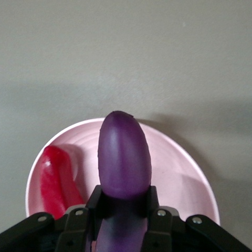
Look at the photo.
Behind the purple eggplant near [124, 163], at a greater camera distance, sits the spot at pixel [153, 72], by 72 millimeters.
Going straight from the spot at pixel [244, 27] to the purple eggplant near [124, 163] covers 157 millimeters.
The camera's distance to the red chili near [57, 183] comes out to 196 millimeters.
